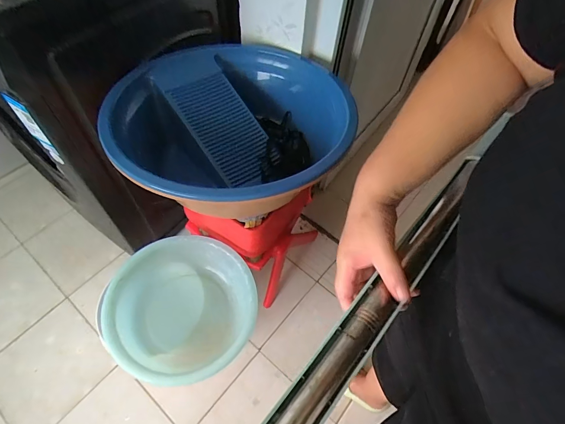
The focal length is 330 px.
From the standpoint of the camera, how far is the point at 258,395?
3.310ft

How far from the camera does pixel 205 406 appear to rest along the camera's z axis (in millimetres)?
1003

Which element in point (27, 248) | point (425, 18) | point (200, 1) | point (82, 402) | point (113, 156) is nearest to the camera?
point (113, 156)

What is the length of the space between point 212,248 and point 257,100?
386mm

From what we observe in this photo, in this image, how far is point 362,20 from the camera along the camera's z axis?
0.830 m

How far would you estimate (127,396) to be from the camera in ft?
3.271

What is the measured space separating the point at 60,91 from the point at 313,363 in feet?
2.273

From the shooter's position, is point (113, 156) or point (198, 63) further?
point (198, 63)

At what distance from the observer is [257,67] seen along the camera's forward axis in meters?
0.819

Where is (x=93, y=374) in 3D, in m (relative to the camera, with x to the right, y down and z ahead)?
(-0.571, 0.492, 1.011)

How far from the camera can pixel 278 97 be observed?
0.845 metres

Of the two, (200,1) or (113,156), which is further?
(200,1)

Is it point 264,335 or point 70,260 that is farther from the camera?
point 70,260

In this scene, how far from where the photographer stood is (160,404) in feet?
3.257

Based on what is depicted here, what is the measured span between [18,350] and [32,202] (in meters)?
0.577

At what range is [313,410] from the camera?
10.77 inches

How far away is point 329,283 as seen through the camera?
1.233 meters

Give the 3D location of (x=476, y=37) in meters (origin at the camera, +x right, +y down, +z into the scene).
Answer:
(0.182, -0.163, 0.313)

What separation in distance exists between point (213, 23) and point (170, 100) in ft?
1.275

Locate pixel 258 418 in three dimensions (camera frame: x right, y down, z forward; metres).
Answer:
(-0.071, 0.604, 0.978)

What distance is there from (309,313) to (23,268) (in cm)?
102.3

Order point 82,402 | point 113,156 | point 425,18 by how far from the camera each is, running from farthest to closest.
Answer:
point 425,18 > point 82,402 > point 113,156

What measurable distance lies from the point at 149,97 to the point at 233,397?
2.870 ft
